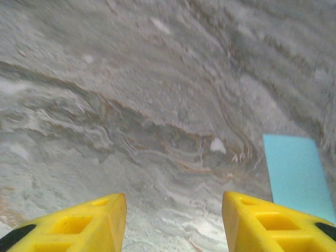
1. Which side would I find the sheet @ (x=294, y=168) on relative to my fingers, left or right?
right
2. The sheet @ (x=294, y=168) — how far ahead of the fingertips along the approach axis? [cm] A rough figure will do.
about 16 cm
